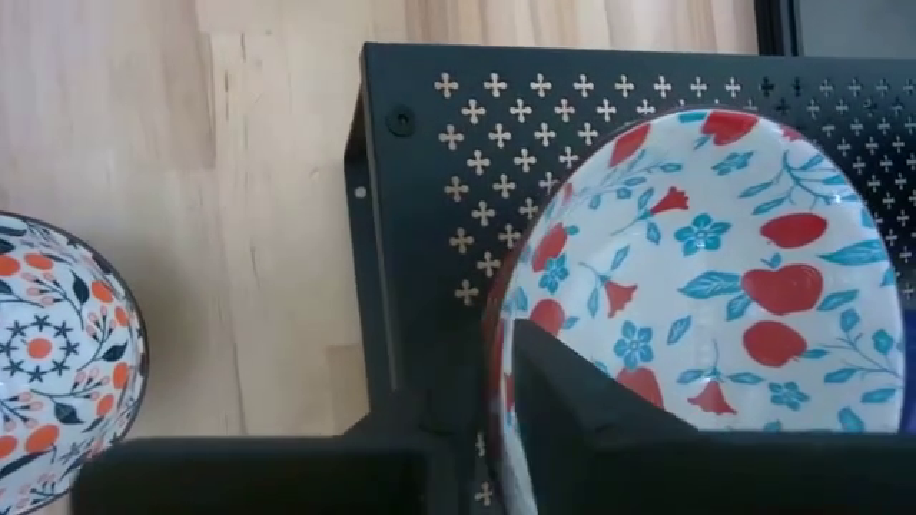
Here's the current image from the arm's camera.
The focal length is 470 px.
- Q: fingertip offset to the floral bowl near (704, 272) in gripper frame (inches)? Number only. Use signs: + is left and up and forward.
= (-2.6, 0.1, 1.4)
